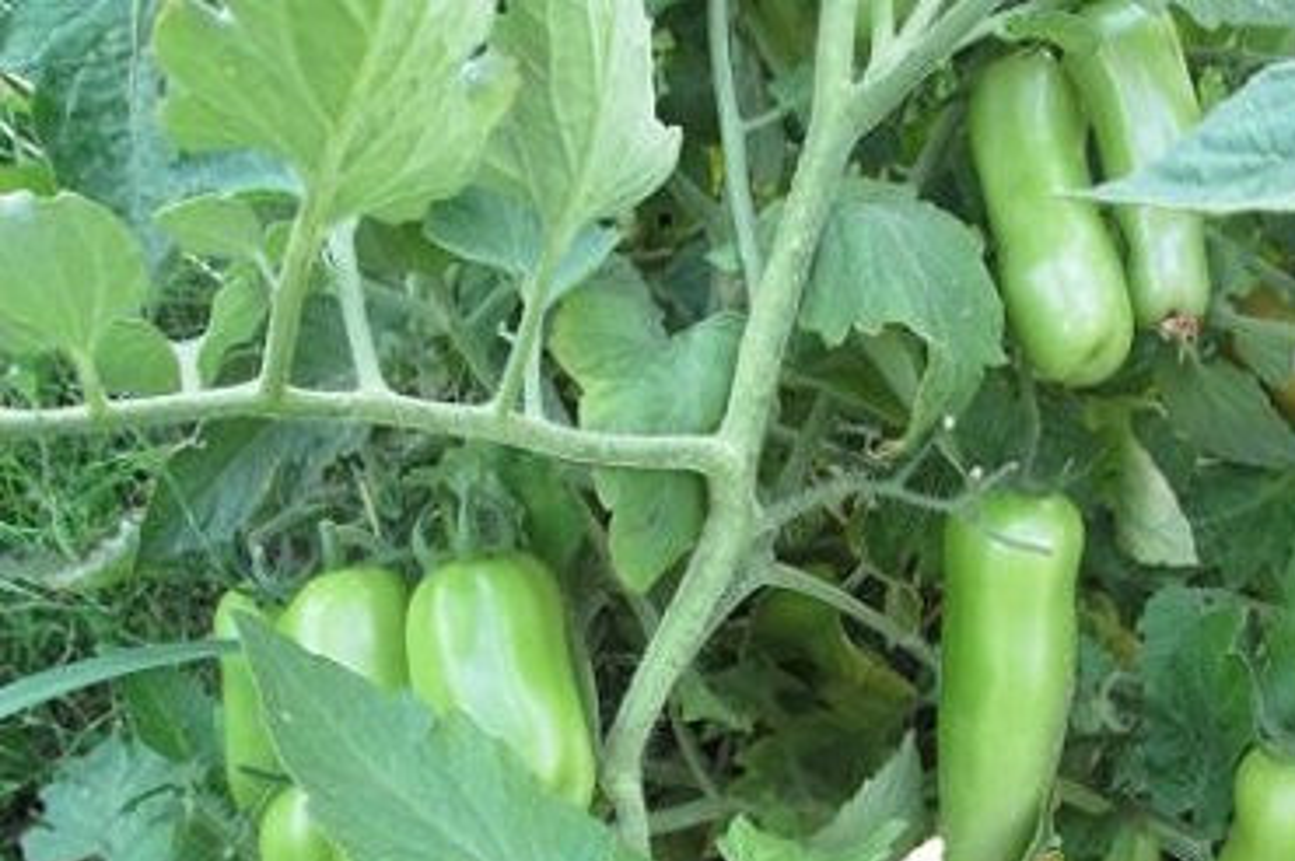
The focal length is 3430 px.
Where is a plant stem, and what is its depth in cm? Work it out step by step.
Location: (288, 299)
Edges: (271, 404), (309, 194)
Size in pixels = sqrt((309 - 271)^2 + (404 - 194)^2) = 213 px
Physical size: about 5.2 cm
Distance from the camera = focal length * physical size / size in pixels = 3430 * 5.2 / 213 = 83.7 cm
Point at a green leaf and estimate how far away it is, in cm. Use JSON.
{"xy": [421, 796], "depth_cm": 87.3}
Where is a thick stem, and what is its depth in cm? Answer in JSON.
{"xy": [722, 509], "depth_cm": 96.2}
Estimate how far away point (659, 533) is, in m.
0.966
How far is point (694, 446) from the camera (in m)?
0.937
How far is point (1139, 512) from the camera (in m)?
1.092
